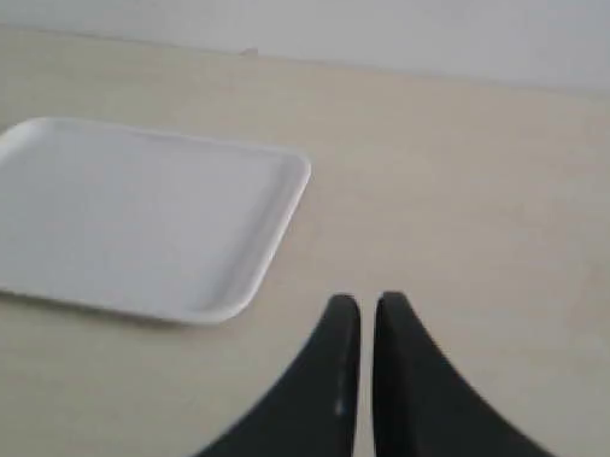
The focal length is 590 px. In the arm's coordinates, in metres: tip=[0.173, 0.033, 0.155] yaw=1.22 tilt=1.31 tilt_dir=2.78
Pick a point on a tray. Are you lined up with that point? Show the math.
Tray: pixel (133, 215)
Going straight down, the gripper lands: below the picture
Offset right in the picture ~ -0.165 m
Offset up in the picture ~ 0.265 m
Picture right, in the arm's axes = (cos(yaw), sin(yaw)) = (cos(1.22), sin(1.22)) = (0.344, 0.939)
Picture up, in the arm's axes = (-sin(yaw), cos(yaw)) = (-0.939, 0.344)
Move = offset right * picture right + offset up * picture up = -0.165 * (0.344, 0.939) + 0.265 * (-0.939, 0.344) = (-0.306, -0.064) m
New position = tip + move = (0.173, 0.033) + (-0.306, -0.064) = (-0.133, -0.031) m
Length of the move = sqrt((-0.306)**2 + (-0.064)**2) = 0.313 m
Lined up (within 0.02 m)? 0.313 >= 0.02, so no
